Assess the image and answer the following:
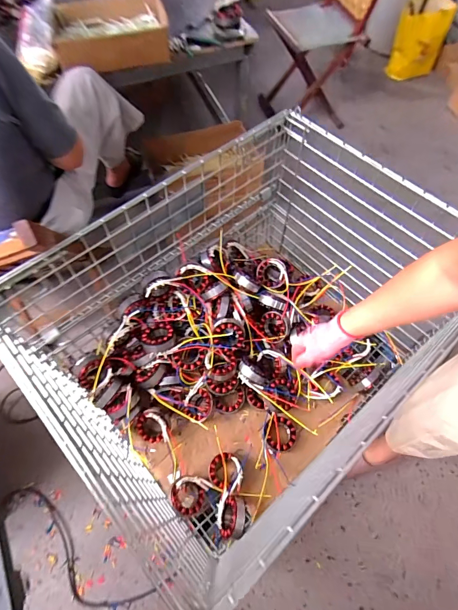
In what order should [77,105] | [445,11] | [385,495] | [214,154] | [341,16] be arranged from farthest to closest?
1. [445,11]
2. [341,16]
3. [385,495]
4. [77,105]
5. [214,154]

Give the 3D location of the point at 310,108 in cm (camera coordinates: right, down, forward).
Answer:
(36.5, -89.2, 160.2)

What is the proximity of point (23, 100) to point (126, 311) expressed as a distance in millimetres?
482

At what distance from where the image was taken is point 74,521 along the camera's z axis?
96.7cm

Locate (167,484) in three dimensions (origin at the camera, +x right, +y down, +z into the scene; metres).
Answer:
(-0.157, 0.453, 0.899)

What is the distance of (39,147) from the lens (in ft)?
2.32

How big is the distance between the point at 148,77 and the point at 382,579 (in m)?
1.55

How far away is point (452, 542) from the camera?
37.94 inches

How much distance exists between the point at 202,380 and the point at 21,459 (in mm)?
596

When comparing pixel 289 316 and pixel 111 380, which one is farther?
pixel 289 316

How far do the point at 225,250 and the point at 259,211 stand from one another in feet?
0.56

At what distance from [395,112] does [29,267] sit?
1797mm

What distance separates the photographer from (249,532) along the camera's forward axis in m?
0.80

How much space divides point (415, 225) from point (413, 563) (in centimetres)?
86.6

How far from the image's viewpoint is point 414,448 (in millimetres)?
802

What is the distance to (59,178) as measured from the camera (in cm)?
84.9

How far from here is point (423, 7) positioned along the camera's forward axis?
161.2cm

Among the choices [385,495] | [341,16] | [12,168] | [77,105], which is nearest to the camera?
[12,168]

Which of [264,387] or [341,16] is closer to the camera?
[264,387]

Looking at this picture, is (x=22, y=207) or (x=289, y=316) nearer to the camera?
(x=22, y=207)

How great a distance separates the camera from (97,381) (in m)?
0.91

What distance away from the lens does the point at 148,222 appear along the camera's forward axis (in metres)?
0.78

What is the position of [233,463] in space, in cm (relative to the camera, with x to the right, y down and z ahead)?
(1.1, 40.0, 90.1)
